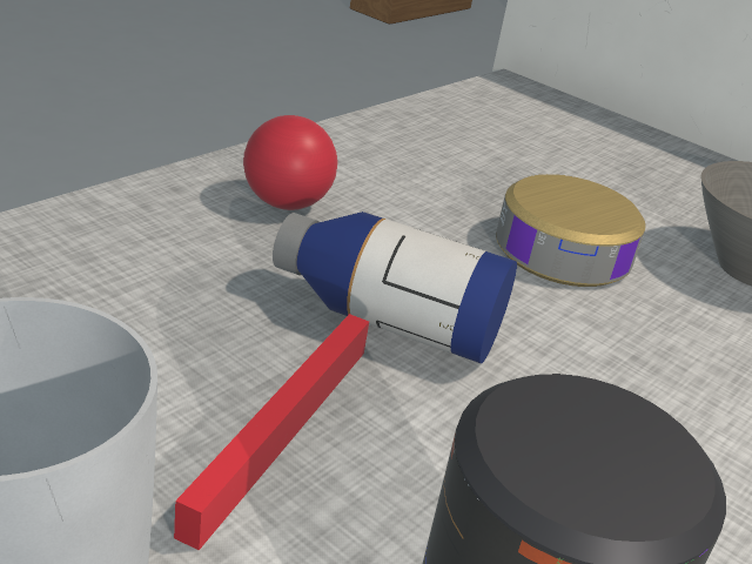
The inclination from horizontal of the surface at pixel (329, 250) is 59°.
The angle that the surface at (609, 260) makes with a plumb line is 0°.
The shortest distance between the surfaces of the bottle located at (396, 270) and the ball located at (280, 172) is 5.0 cm.
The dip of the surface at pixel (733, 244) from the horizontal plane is 61°.
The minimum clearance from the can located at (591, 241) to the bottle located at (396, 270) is 6.4 cm.
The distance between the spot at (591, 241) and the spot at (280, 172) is 18.1 cm.
